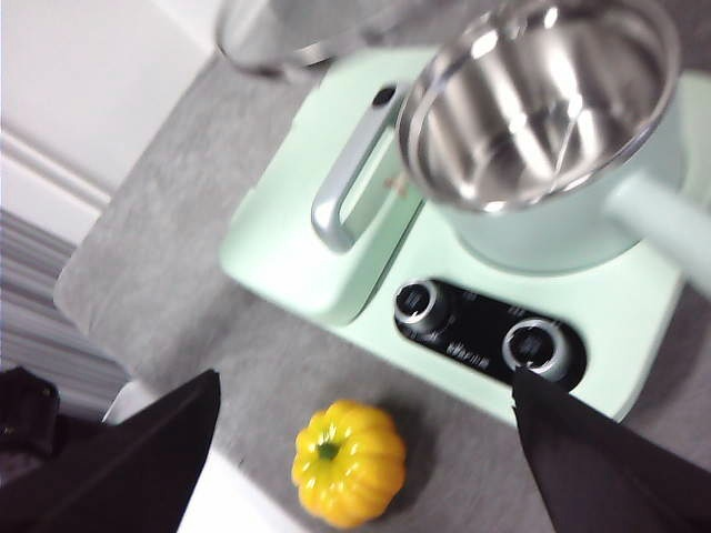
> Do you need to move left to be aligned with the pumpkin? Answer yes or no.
yes
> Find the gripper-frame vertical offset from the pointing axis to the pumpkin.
down by 6.9 in
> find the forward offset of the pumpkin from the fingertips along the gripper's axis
6.4 in
